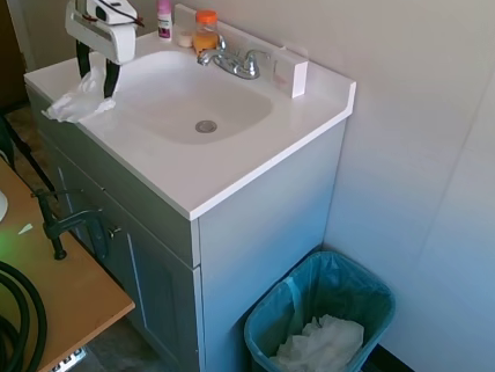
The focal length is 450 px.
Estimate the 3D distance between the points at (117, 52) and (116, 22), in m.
0.057
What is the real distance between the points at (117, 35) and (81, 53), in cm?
16.6
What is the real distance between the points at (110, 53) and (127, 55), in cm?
3.6
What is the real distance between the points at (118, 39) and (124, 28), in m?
0.026
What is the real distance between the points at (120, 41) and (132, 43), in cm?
2.7
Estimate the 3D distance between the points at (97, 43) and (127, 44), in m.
0.077
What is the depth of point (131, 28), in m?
0.885
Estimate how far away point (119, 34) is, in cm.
86.6
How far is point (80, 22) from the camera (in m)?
0.940
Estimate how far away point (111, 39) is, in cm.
88.3
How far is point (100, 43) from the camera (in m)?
0.912
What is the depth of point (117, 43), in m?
0.868
